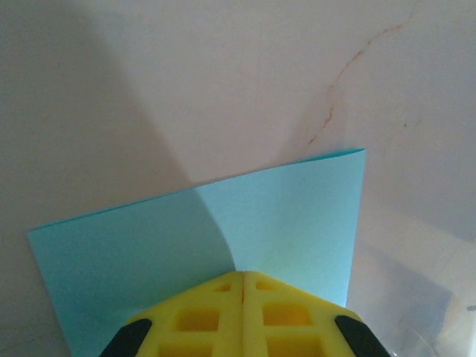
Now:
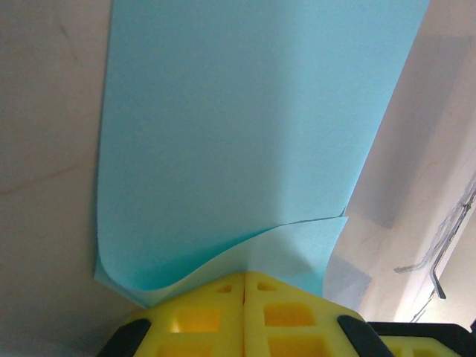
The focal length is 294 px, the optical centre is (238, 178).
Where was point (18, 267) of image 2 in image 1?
out of view
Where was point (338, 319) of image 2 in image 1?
on the gripper
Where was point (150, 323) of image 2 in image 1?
on the gripper
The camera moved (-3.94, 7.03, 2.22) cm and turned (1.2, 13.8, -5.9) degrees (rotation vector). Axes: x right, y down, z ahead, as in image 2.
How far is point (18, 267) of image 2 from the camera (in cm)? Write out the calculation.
Match in image 1: out of view, so can't triangulate
Estimated depth ≈ 4.8 cm
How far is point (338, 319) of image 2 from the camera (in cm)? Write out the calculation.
Match in image 1: it moves with the camera, so can't triangulate
Estimated depth ≈ 6.2 cm
